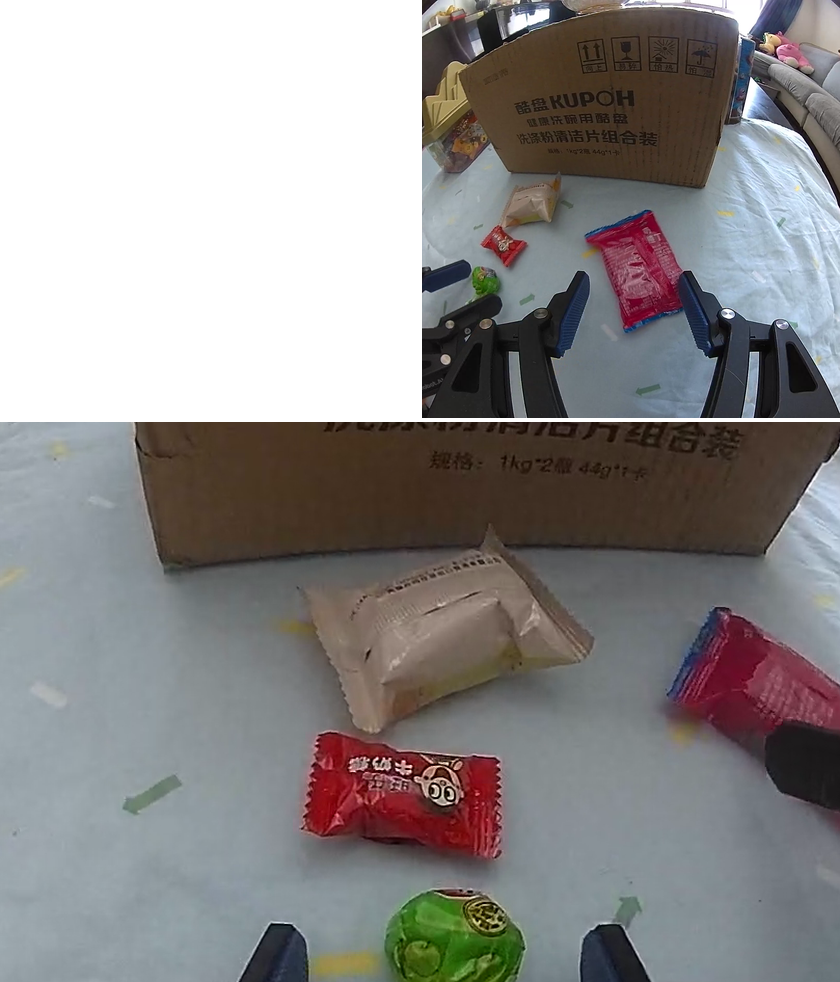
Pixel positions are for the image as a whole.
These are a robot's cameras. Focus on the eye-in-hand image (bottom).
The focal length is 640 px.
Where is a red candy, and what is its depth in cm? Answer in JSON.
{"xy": [405, 796], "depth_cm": 13.5}
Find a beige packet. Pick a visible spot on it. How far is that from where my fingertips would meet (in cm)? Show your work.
Where the fingertips would meet: at (441, 941), depth ≈ 13.1 cm
Beige packet: at (445, 643), depth ≈ 14.8 cm
Forward = object depth − fingertip depth = 14.8 − 13.1 = 1.7 cm
Right of the fingertips ≈ 0.1 cm
Down from the fingertips ≈ -6.6 cm
Straight-line distance = √(forward² + right² + down²) = √(1.7² + 0.1² + (-6.6)²) = 6.8 cm
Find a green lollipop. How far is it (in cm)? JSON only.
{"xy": [453, 956], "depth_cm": 10.9}
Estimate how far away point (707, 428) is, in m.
0.168
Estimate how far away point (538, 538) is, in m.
0.203
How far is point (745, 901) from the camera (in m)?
0.145
